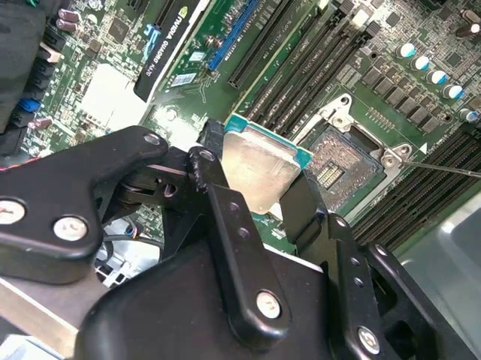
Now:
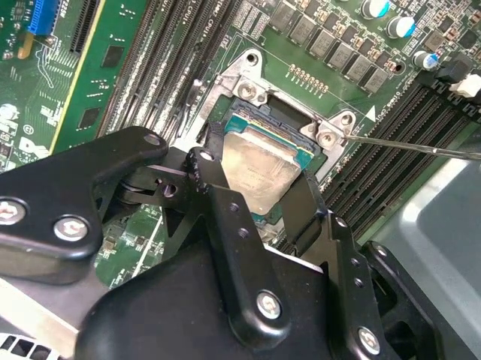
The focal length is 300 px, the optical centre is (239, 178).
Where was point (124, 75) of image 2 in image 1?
[258, 101]
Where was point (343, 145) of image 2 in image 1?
[399, 168]
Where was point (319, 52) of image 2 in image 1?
[393, 102]
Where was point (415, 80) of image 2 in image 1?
[459, 128]
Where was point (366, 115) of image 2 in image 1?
[419, 149]
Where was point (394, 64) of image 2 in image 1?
[444, 115]
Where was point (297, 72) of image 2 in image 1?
[374, 113]
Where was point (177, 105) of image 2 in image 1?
[288, 125]
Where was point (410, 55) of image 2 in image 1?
[457, 111]
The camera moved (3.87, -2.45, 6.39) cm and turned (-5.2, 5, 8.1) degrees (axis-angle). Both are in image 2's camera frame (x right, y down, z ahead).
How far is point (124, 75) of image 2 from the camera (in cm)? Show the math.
Same point in image 1: (258, 101)
Lens distortion: small
Without the rotation = (258, 101) rotated by (5.2, -5, -8.1) degrees = (219, 71)
Shift in x = 219 - 124 = 95 px
Pixels from centre = 219 - 239 = -20 px
Depth = (focal length · move right - pixels from centre · move ahead) / shift = (300 · 3.87 - (-20) · 6.39) / 95 = (1161 - (-127.8)) / 95 = 1288.8 / 95 = 13.6 cm
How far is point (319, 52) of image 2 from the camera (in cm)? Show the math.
Same point in image 1: (393, 102)
Lens distortion: small
Without the rotation = (393, 102) rotated by (5.2, -5, -8.1) degrees = (352, 57)
Shift in x = 352 - 319 = 33 px
Pixels from centre = 352 - 239 = 113 px
Depth = (focal length · move right - pixels from centre · move ahead) / shift = (300 · 3.87 - 113 · 6.39) / 33 = (1161 - 722.07) / 33 = 438.93 / 33 = 13.3 cm
